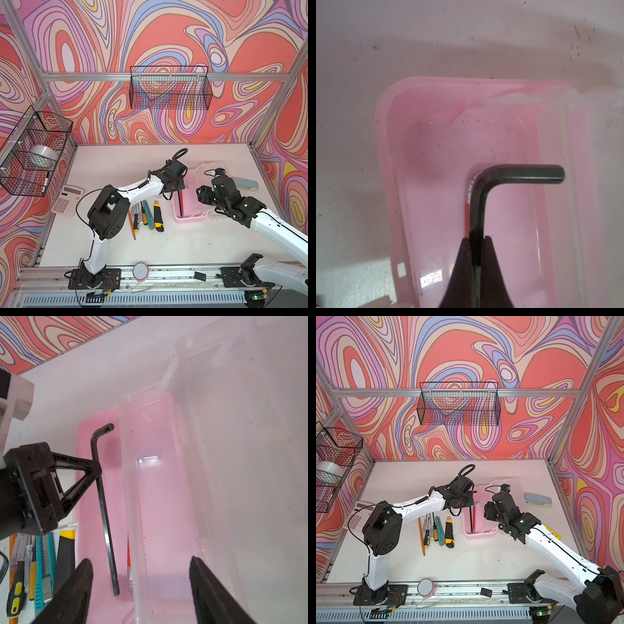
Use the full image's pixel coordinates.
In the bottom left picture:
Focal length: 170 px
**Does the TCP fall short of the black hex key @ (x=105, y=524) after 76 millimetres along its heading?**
yes

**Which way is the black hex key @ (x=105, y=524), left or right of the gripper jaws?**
left

